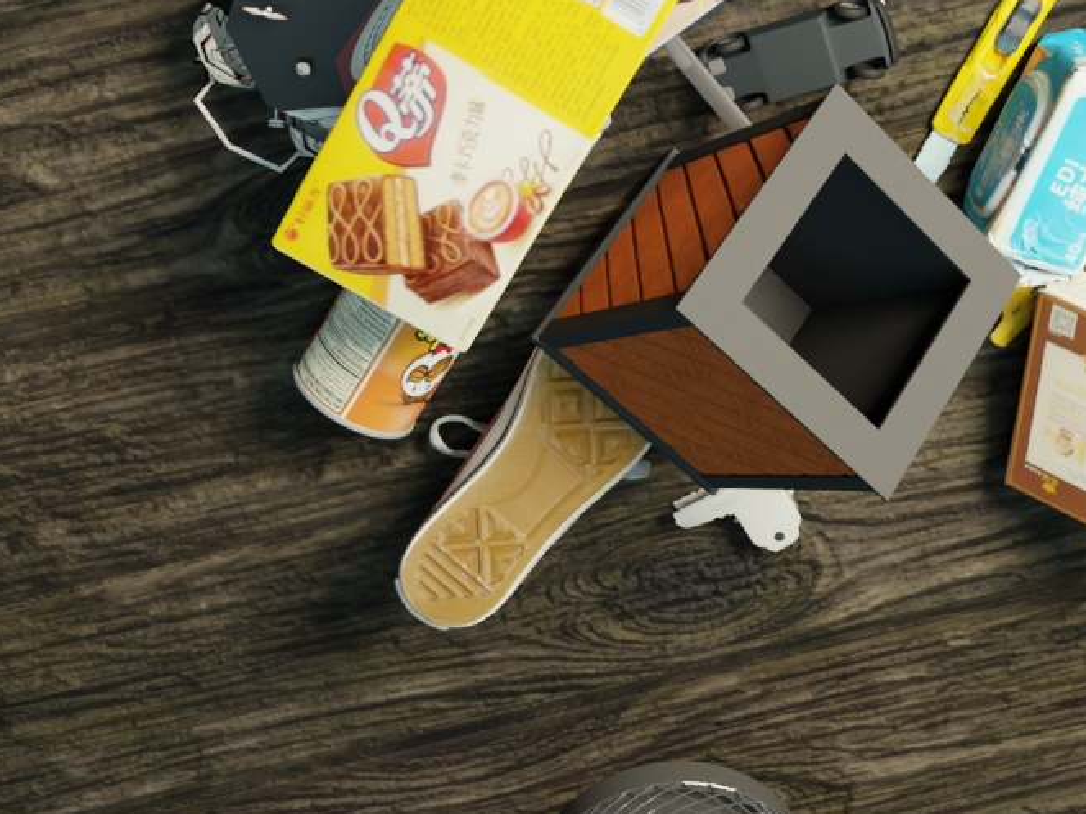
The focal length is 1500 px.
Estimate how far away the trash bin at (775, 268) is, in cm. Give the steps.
Edges: (897, 143), (647, 439)
Actual size ≈ 20.0 cm
Size in the image = √((897 − 647)² + (439 − 143)²) = 387 px
Depth = focal length × actual size ÷ size in the image = 1500 × 20.0 ÷ 387 = 77.5 cm
